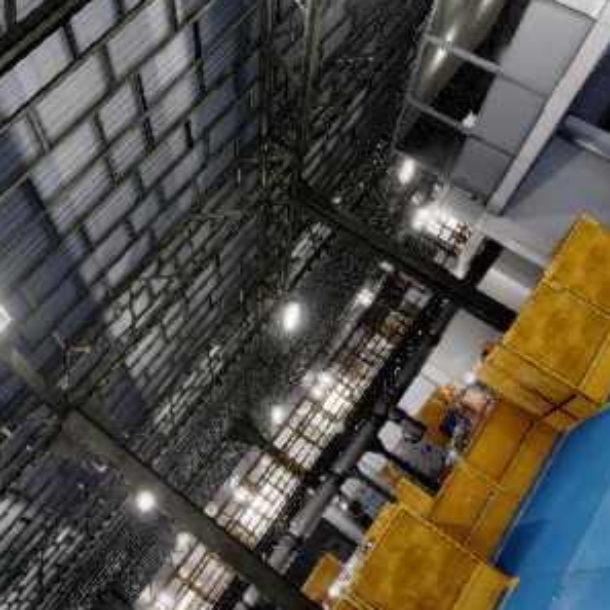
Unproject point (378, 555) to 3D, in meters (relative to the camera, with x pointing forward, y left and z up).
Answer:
(12.61, -1.27, -4.63)

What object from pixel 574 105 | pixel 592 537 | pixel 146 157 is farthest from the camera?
pixel 574 105

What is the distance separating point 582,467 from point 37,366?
1034 cm

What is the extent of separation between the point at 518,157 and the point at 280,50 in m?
6.27

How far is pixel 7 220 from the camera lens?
8972 millimetres

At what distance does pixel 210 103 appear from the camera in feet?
40.3

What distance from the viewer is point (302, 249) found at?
24.8m

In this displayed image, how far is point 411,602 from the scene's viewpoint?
12.3m

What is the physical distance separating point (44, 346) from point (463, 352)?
19999mm

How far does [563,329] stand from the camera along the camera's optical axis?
14861mm

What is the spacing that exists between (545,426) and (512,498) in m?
1.90

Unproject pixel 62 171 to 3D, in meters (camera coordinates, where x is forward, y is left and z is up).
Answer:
(9.47, 3.69, 2.02)

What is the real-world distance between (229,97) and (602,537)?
974 cm

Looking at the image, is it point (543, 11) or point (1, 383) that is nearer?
point (1, 383)

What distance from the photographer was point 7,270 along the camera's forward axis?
9.63 meters

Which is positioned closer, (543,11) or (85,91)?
(85,91)

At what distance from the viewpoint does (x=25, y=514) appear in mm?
16008

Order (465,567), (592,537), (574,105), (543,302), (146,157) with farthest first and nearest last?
(574,105) > (543,302) > (465,567) > (146,157) > (592,537)

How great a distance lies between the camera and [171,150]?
39.4ft

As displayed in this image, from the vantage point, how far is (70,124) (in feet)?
29.6

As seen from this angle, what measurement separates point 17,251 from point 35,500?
8.79 meters

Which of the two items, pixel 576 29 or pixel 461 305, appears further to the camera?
pixel 461 305

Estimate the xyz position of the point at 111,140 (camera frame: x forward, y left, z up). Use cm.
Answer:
(1012, 312, 264)
